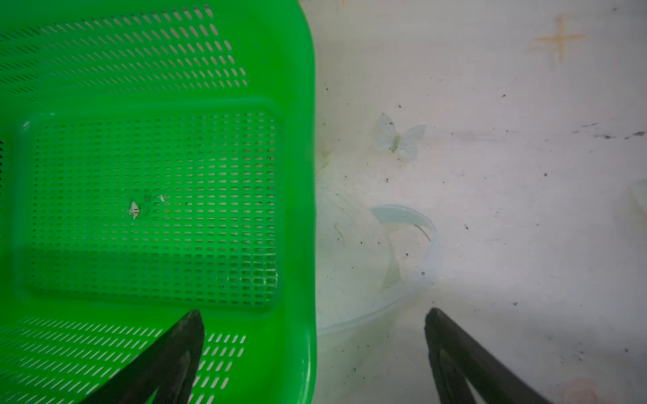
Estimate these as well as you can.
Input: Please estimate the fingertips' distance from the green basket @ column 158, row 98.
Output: 23.8cm
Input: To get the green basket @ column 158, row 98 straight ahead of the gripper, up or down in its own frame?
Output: up
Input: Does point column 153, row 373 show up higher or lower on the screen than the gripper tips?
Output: lower
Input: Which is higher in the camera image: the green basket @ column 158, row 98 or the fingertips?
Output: the green basket @ column 158, row 98
